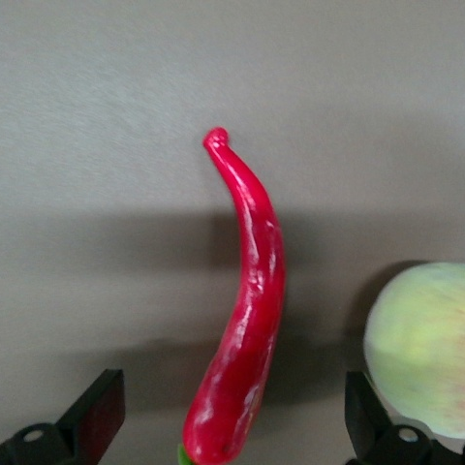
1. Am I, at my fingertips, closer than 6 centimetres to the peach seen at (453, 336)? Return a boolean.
False
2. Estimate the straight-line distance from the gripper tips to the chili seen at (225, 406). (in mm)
13 millimetres.
